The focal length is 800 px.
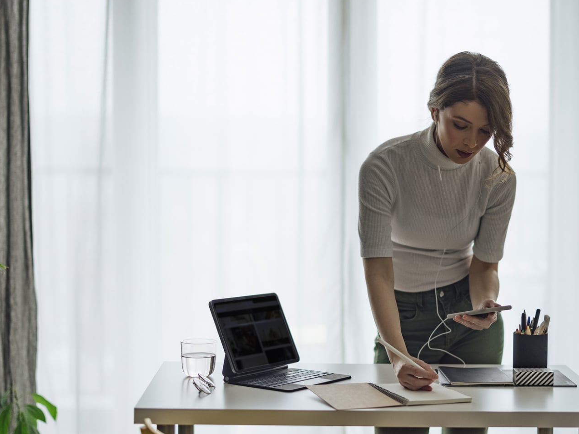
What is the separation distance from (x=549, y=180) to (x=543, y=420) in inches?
56.5

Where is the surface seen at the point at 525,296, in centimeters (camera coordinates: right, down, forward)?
(87, 29, 288)

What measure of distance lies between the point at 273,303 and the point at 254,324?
89 mm

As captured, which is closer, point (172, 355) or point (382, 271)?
point (382, 271)

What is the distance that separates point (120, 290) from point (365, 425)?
5.14ft

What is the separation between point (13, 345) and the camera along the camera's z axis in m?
2.93

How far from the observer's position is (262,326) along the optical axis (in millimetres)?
1988

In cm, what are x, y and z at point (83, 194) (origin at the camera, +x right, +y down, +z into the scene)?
(-75, -8, 298)

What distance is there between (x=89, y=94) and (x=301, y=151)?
0.80 metres

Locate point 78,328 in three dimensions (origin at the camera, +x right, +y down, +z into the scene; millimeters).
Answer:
(-771, 410, 2981)

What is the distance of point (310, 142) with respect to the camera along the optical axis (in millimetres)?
2944

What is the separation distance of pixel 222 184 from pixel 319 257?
447 mm

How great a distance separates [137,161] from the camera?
298 centimetres

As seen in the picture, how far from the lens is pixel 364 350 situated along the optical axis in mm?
2945

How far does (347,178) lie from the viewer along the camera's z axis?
9.62ft

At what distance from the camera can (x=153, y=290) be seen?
297cm

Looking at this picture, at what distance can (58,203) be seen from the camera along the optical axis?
2986 millimetres

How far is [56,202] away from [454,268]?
5.13 feet

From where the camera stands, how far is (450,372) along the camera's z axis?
75.0 inches

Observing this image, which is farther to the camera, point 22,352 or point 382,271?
point 22,352

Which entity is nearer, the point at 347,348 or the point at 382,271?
the point at 382,271
